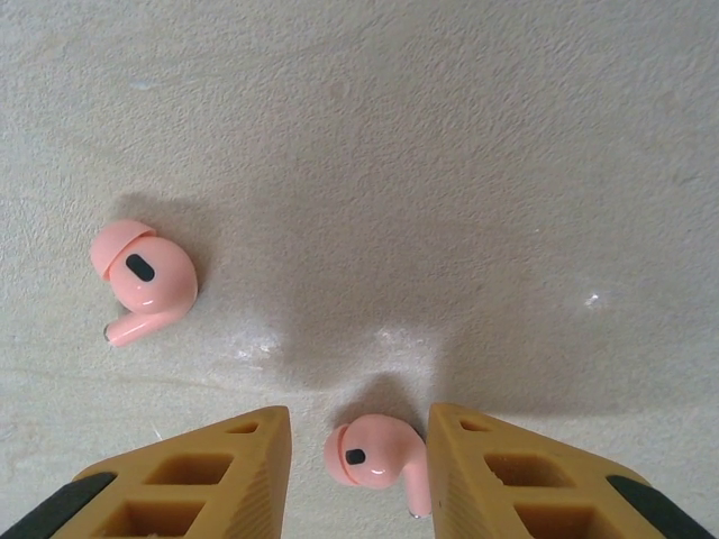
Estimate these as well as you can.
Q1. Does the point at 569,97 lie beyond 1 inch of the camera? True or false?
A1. true

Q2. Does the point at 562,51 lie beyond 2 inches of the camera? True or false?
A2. true

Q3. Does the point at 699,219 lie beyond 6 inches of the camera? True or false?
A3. false

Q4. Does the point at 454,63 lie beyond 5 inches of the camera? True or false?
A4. false

